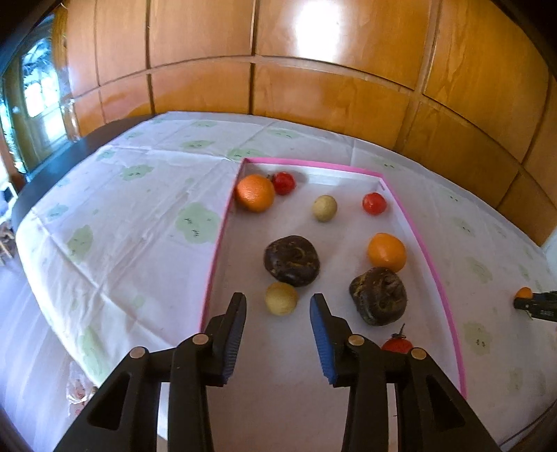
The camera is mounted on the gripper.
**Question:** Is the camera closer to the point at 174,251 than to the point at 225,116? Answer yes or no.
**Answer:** yes

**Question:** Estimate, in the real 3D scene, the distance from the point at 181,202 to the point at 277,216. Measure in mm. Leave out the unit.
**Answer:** 115

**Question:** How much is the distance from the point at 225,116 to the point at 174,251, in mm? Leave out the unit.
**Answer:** 405

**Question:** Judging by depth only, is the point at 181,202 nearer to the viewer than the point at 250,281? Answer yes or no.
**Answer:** no

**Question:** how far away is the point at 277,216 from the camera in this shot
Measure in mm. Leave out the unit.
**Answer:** 218

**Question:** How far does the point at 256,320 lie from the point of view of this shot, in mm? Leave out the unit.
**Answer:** 147

